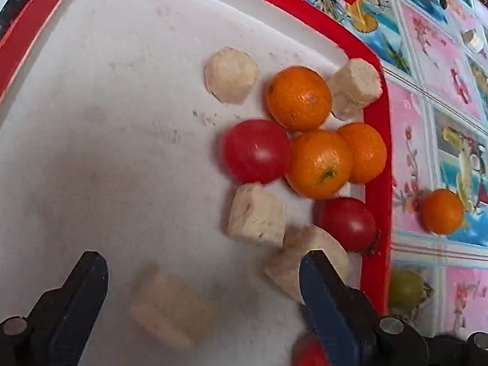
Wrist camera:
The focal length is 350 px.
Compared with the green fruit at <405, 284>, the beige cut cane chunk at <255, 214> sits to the left in the photo.
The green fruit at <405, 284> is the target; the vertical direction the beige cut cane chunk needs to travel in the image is down.
